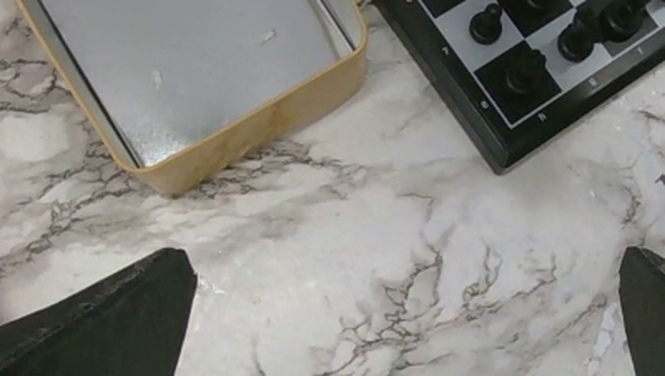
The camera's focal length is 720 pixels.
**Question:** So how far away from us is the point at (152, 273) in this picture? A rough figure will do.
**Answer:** 5 inches

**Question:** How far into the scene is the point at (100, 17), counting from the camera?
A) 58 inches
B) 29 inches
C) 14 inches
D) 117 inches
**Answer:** C)

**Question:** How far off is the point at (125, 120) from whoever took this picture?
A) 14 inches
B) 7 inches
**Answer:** A)

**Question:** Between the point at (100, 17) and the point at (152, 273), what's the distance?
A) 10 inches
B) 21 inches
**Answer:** A)

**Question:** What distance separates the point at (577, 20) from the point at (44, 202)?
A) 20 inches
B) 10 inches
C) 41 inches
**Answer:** B)

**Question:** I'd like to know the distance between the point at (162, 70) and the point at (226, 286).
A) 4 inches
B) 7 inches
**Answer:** A)

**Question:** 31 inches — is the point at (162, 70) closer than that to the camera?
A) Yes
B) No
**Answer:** A)

